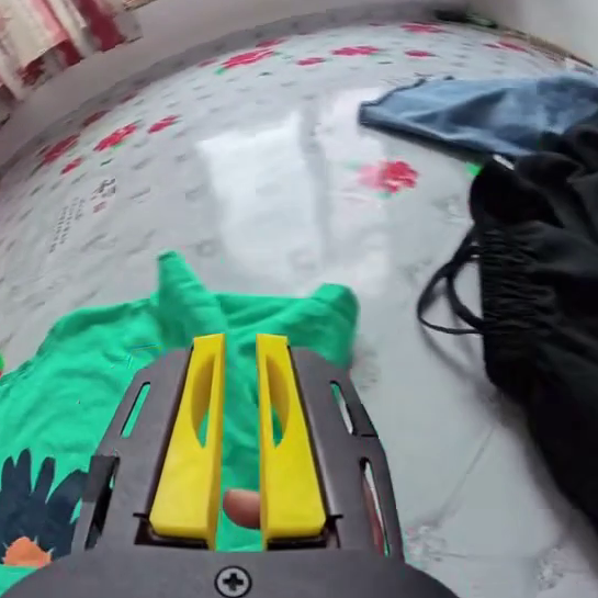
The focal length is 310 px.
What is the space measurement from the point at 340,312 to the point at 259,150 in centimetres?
41.1

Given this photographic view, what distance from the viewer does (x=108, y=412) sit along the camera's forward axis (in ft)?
0.89

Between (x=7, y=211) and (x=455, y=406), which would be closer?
(x=455, y=406)

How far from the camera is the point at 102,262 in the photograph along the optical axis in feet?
1.43

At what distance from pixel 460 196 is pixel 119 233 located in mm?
538

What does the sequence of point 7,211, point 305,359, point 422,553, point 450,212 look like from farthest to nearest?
point 7,211
point 450,212
point 422,553
point 305,359

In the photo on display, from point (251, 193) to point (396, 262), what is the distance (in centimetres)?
24.4

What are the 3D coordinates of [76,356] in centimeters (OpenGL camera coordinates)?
(-28.0, -6.6, -31.8)

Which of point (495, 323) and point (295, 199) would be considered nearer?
point (495, 323)

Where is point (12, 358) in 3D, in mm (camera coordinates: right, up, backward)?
(-457, -82, -348)

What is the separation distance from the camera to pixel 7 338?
1.239ft

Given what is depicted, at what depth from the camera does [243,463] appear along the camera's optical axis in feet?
0.71

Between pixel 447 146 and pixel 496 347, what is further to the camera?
pixel 447 146

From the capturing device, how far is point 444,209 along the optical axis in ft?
1.30

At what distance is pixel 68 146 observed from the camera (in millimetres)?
921

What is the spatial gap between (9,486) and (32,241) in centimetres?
57.8

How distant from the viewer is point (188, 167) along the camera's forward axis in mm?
557

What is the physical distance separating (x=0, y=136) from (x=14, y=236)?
107.8cm

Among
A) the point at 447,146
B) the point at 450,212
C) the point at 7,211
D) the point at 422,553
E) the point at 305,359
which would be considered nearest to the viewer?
the point at 305,359

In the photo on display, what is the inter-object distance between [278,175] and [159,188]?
0.23 meters

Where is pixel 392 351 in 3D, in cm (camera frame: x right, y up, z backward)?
(8.8, -4.6, -28.5)

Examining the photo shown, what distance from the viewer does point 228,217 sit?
43.7 cm

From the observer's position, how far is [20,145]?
3.611 ft
